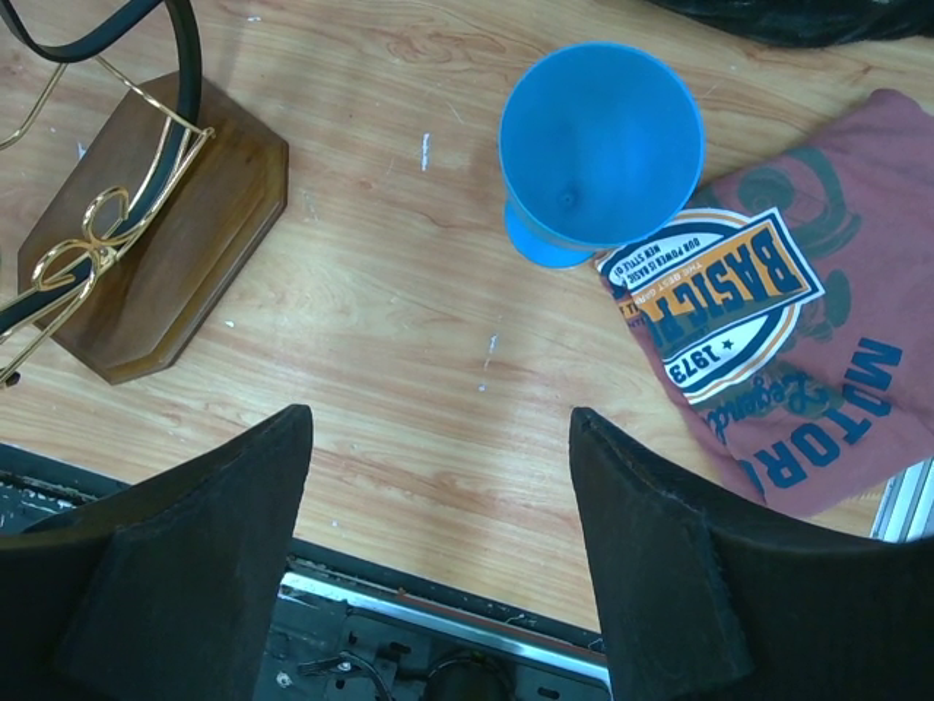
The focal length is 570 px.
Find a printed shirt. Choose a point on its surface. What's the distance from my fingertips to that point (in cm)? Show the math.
Where the fingertips would meet: at (438, 421), depth ≈ 14.9 cm
Printed shirt: at (777, 305), depth ≈ 35.9 cm
Ahead = object depth - fingertip depth = 35.9 - 14.9 = 21.0 cm
Right of the fingertips ≈ 20.7 cm
Down from the fingertips ≈ -4.6 cm
Distance = sqrt(ahead^2 + right^2 + down^2) = sqrt(21.0^2 + 20.7^2 + (-4.6)^2) = 29.8 cm
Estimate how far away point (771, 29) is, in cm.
34.6
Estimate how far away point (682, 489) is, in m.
0.090
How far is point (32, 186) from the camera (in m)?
0.417
